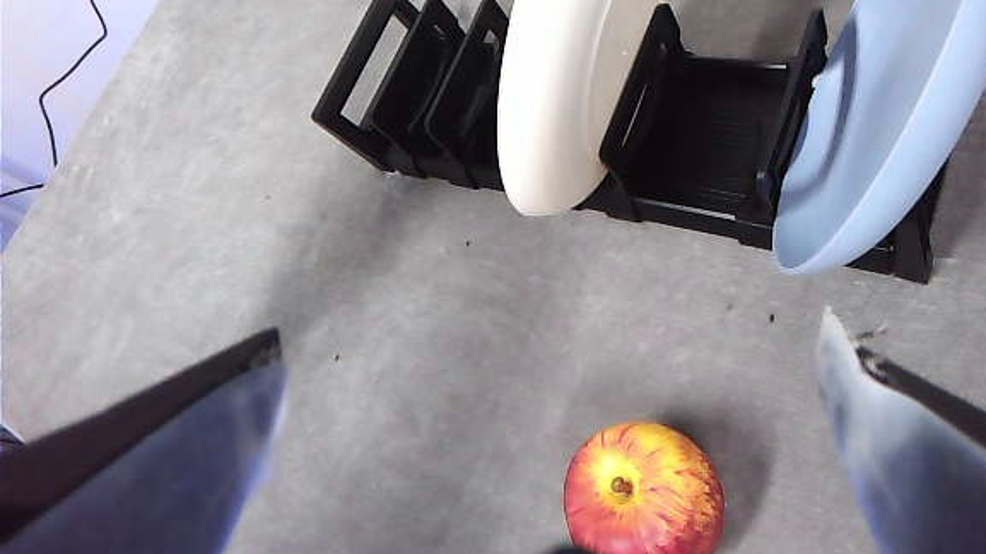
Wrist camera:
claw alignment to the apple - Right by 4 cm / down by 18 cm
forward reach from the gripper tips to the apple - 16 cm
